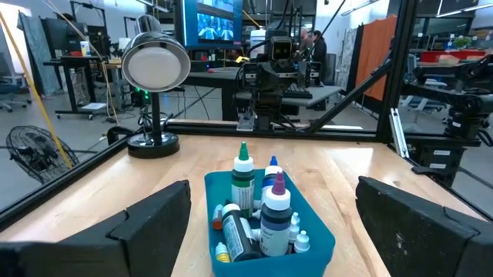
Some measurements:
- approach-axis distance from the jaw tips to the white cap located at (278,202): 12.7 cm
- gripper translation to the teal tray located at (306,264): 4.9 cm to the right; 14.9 cm down; 9.8 cm forward
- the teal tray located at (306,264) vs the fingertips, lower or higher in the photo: lower
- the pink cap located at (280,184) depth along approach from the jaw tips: 13.5 cm
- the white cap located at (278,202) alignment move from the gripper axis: 2.1 cm to the right; 9.5 cm down
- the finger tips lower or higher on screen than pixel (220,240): higher
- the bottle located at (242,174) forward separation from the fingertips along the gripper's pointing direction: 20.5 cm
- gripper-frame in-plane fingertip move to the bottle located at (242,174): 2.0 cm to the left; 10.2 cm down
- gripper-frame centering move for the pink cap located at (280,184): 2.2 cm to the right; 7.7 cm down
